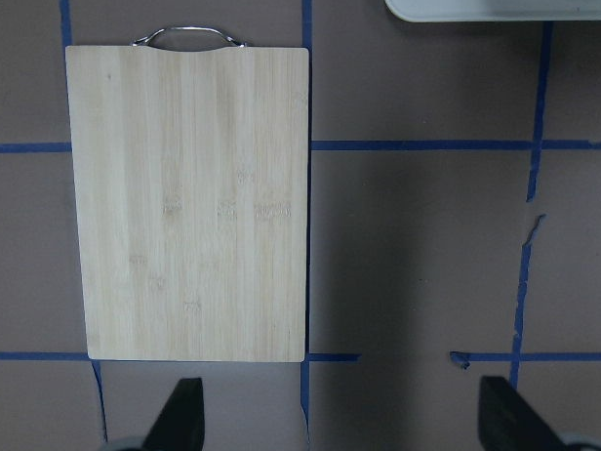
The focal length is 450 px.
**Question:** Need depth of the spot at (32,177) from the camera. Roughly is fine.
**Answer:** about 477 millimeters

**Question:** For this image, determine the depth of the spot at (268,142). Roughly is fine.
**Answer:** about 460 millimeters

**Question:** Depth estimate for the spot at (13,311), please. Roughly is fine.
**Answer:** about 507 millimeters

